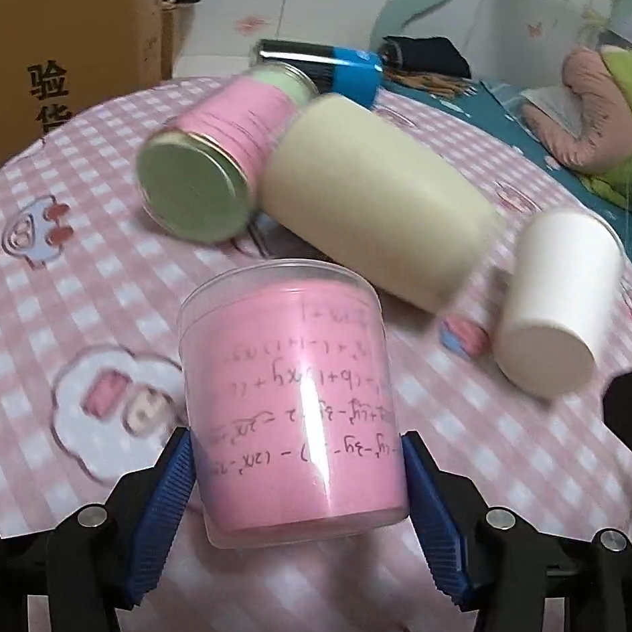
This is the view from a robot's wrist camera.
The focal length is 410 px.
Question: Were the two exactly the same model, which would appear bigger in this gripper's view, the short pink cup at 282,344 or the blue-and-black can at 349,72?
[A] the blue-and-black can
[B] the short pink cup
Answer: [B] the short pink cup

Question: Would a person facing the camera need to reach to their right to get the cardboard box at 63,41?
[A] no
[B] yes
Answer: [B] yes

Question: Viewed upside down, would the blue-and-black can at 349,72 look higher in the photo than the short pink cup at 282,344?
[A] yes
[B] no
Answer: [B] no

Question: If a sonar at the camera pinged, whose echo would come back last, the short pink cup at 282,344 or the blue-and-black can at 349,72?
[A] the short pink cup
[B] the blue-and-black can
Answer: [B] the blue-and-black can

